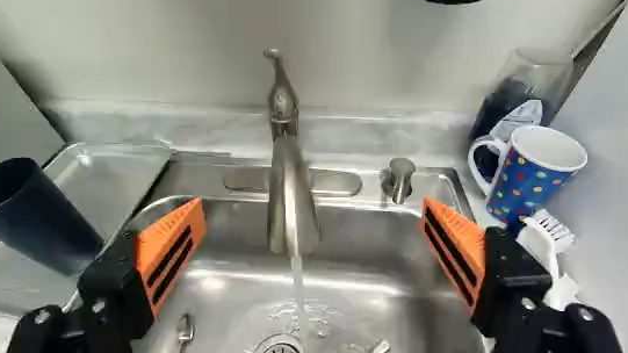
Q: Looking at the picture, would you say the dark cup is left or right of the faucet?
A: Left.
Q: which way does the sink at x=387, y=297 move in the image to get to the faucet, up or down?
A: Up.
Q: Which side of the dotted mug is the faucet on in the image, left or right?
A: Left.
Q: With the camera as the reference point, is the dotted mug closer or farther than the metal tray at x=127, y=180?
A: Closer.
